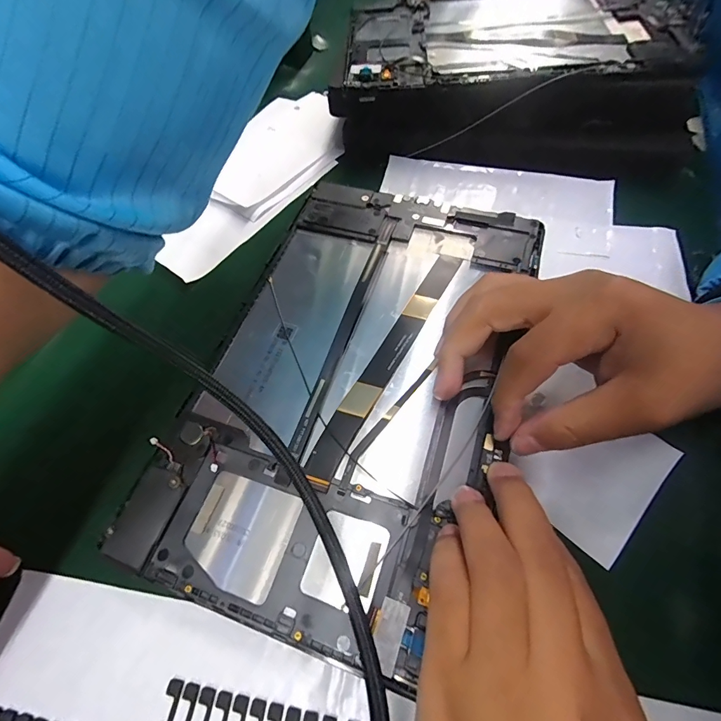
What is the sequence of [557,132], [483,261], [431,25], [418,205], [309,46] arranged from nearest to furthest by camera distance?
[483,261] → [418,205] → [557,132] → [431,25] → [309,46]

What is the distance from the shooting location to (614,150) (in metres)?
0.275

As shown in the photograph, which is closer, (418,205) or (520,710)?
(520,710)

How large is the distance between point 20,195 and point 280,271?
0.147 metres

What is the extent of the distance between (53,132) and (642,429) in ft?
0.655

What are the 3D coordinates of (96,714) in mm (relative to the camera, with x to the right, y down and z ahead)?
(-105, 141, 157)

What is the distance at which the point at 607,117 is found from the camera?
27.2 cm

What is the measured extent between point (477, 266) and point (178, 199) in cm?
15.9

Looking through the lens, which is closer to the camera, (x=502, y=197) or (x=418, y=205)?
(x=418, y=205)

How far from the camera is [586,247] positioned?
0.256 metres

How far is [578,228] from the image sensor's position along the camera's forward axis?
10.33 inches

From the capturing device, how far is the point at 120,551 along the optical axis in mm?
160

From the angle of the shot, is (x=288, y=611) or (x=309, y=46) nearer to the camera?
(x=288, y=611)

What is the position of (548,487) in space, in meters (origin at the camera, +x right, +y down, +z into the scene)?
(0.090, 0.061, 0.190)

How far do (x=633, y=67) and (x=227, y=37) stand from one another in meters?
0.283

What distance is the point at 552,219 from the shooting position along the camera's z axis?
271mm

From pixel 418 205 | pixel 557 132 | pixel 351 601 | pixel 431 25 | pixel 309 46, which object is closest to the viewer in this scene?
pixel 351 601

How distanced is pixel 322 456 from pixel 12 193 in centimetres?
13.3

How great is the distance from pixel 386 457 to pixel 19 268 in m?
0.140

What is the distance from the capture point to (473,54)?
0.291m

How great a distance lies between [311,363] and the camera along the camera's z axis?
200 millimetres

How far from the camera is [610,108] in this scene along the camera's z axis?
0.270 meters

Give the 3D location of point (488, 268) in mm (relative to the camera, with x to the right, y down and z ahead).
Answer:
(72, -52, 222)
